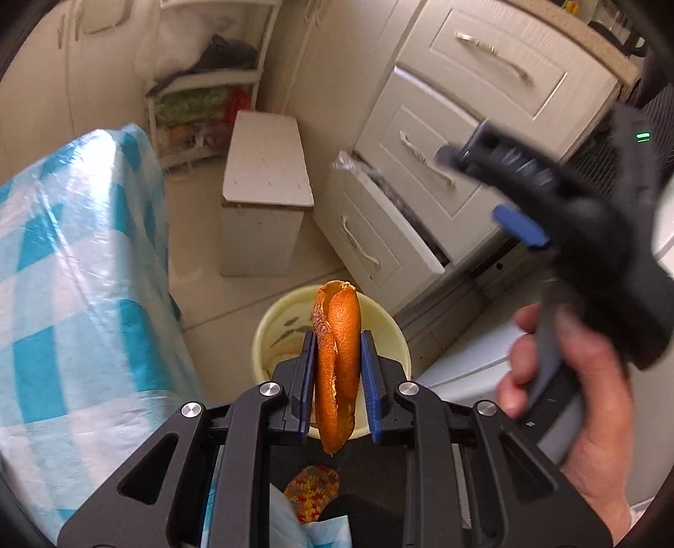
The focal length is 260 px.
The camera is separated from the pale yellow bin located at <263, 337> by 31.1 cm.
Seen from the camera, the white box stool located at <265, 185> lies at a depth of 44.4 cm.
The distance between the lens and the shelf rack located at <202, 105> is 59.8 cm.
The distance between the camera and the spot at pixel <169, 371> comes out to 13.6 cm.
The camera's distance to the spot at pixel <531, 269> is greater than its distance to the spot at pixel <209, 358> by 22.7 cm.
Looking at the spot at pixel <254, 331> and the spot at pixel <435, 61>, what sits nearer the lens is the spot at pixel <435, 61>.
